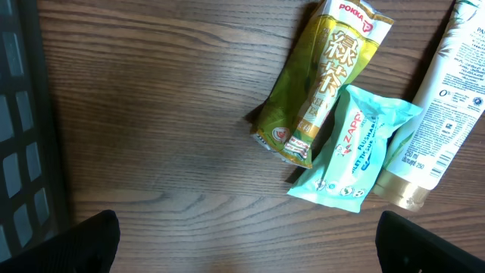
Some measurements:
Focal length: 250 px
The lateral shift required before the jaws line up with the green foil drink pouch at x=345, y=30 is 7.3cm right.
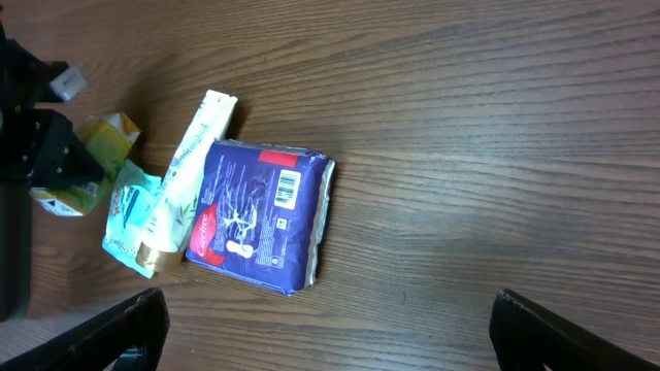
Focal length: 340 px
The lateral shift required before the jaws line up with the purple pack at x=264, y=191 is 5.7cm left.
